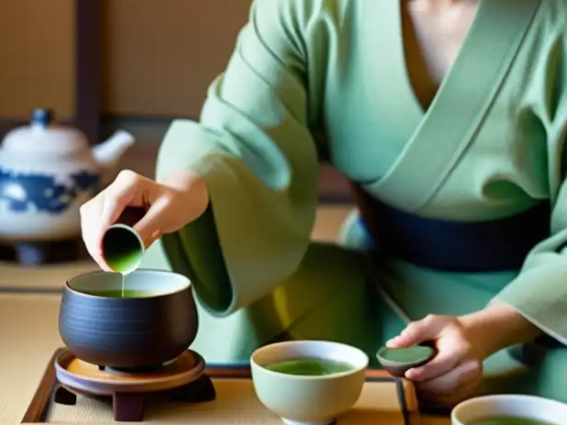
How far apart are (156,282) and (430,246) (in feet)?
2.06

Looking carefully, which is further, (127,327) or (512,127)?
(512,127)

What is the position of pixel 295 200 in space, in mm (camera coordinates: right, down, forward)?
(22, -23, 2414)

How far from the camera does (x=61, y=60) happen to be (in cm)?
420

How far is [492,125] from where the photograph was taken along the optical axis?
2197 mm

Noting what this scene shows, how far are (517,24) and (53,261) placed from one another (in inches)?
61.8

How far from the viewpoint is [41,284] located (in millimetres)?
3125

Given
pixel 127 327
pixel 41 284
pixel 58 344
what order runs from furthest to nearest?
pixel 41 284, pixel 58 344, pixel 127 327

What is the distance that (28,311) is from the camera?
9.39 feet

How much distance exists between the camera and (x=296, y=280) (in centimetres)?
246

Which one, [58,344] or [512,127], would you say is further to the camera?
[58,344]

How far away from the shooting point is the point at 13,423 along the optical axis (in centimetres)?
208

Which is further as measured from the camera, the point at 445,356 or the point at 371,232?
the point at 371,232

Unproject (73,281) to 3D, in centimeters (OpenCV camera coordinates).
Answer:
(-32, 10, 199)

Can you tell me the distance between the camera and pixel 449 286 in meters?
2.45

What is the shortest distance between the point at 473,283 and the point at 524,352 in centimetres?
20

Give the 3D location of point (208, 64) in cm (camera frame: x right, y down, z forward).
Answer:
(-24, -48, 423)

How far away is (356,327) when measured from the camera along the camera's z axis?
99.1 inches

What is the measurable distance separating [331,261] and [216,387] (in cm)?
55

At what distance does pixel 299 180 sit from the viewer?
2.41 metres

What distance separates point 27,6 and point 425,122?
2.28 m

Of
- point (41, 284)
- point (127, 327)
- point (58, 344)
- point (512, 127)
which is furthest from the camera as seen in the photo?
point (41, 284)

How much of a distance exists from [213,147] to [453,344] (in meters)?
0.57
